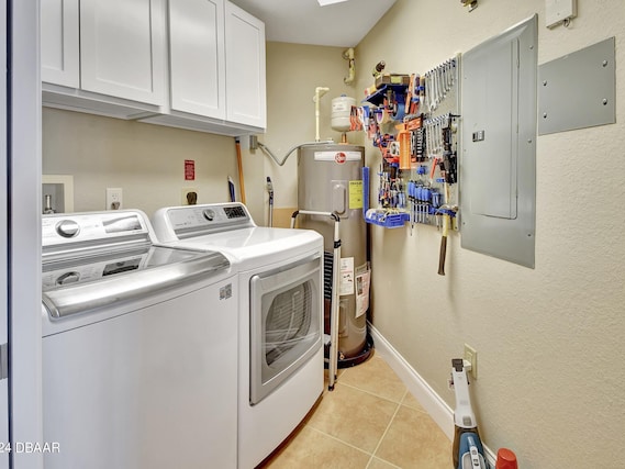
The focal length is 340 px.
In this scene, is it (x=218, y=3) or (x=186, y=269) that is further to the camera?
(x=218, y=3)

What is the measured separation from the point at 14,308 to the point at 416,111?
1865mm

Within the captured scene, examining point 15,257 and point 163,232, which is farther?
point 163,232

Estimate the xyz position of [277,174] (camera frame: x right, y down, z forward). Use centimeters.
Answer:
(-28, -49, 274)

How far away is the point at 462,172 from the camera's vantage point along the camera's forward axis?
1541 millimetres

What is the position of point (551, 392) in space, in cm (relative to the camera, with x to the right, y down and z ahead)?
(82, 54, 115)

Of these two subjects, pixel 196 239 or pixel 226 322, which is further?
pixel 196 239

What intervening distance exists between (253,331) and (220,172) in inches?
53.1

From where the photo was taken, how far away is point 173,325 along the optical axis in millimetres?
1096

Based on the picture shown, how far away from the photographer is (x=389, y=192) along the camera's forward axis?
2.20 m

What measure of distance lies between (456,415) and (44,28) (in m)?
2.24

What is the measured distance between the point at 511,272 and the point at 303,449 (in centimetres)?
126

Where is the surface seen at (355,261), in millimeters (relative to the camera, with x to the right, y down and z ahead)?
(320, 203, 2515)

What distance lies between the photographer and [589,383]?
40.1 inches

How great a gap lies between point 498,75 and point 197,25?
150 centimetres

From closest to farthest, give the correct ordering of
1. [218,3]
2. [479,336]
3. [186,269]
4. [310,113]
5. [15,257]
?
[15,257], [186,269], [479,336], [218,3], [310,113]

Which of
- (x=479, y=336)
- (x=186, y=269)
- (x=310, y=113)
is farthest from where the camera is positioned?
(x=310, y=113)

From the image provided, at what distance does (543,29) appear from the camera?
1.13 m

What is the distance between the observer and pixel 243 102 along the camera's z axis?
2.09 m

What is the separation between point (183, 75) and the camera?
1.75m

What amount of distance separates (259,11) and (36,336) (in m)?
2.22

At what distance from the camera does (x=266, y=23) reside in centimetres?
238

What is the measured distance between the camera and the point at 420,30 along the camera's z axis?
1904 millimetres
